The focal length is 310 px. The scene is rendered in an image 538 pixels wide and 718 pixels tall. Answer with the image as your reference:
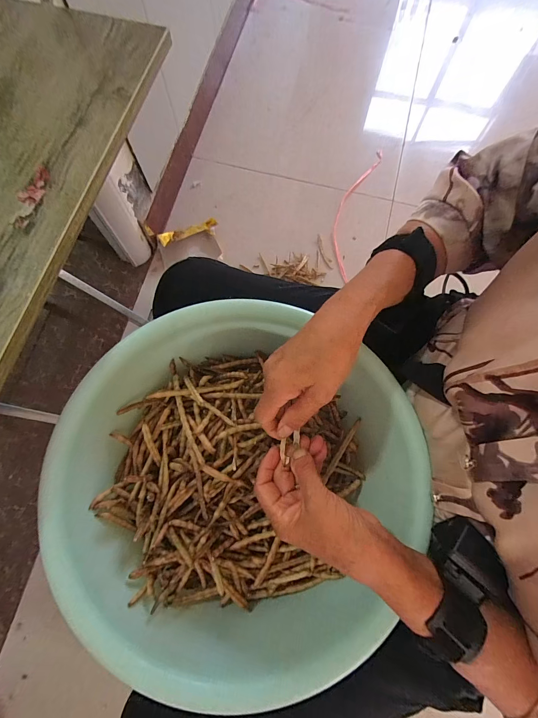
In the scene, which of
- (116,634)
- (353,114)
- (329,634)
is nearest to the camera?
(116,634)

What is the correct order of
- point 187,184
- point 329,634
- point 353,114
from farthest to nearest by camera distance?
point 353,114 → point 187,184 → point 329,634

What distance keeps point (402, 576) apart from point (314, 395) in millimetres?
149

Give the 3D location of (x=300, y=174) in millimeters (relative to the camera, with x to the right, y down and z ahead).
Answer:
(102, -600, 1019)

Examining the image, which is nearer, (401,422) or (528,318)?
(528,318)

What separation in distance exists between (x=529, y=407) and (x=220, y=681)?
1.012 ft

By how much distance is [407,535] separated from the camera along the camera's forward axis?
0.966ft

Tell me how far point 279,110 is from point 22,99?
0.95 m

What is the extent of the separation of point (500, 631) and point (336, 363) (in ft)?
0.76

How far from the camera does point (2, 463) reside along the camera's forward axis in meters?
0.71

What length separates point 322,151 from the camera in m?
1.06

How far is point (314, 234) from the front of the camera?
92.0cm

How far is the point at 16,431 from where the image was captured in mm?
717

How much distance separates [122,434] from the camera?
332 millimetres

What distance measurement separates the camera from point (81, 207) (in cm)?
26.9

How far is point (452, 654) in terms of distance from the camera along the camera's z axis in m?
0.22

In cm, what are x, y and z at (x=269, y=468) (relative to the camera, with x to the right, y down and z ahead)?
(0.1, 10.3, 29.5)

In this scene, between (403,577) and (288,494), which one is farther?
(288,494)

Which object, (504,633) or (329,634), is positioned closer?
(504,633)

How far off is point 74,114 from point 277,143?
35.08 inches

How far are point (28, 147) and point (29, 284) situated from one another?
0.14 m

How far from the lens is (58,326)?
796 millimetres

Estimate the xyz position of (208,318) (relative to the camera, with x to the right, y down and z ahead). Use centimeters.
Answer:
(-6.2, -4.2, 31.9)
